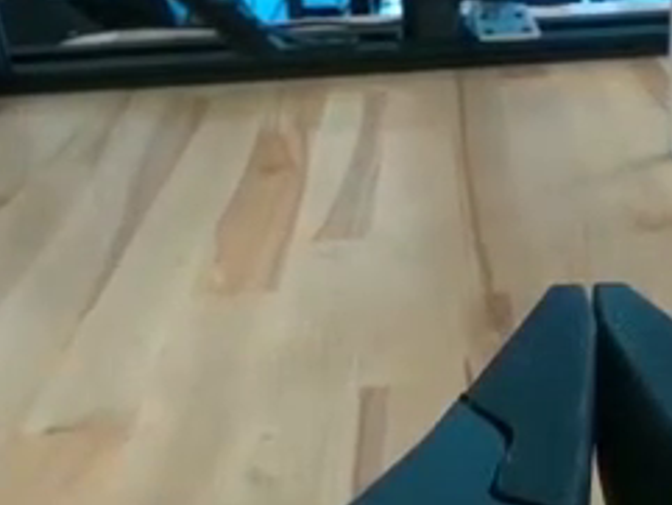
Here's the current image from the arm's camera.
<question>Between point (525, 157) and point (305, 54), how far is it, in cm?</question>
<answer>24.9 cm</answer>
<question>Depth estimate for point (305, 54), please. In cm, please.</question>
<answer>73.7 cm</answer>
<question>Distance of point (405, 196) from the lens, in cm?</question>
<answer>53.0 cm</answer>
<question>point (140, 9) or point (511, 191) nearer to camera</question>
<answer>Point (511, 191)</answer>
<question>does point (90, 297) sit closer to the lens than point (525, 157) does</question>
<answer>Yes</answer>
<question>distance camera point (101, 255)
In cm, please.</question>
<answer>51.2 cm</answer>
